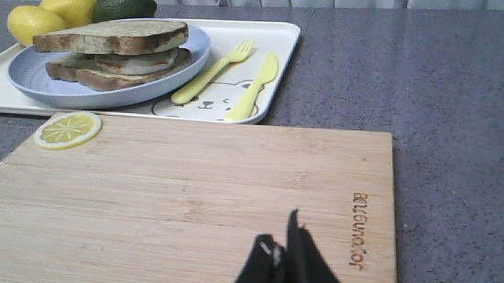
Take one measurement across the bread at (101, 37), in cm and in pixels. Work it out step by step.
Physical size ≈ 16.3 cm
Edge pixels: (34, 37), (187, 37)
Apparent size = 187 - 34 = 153 px
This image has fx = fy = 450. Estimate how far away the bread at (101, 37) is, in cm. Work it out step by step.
Depth = focal length * physical size / apparent size = 450 * 16.3 / 153 = 47.9 cm
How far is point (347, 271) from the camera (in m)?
0.276
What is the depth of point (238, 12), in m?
0.714
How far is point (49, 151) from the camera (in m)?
0.395
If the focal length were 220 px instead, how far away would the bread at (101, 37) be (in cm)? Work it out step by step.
Depth = focal length * physical size / apparent size = 220 * 16.3 / 153 = 23.4 cm
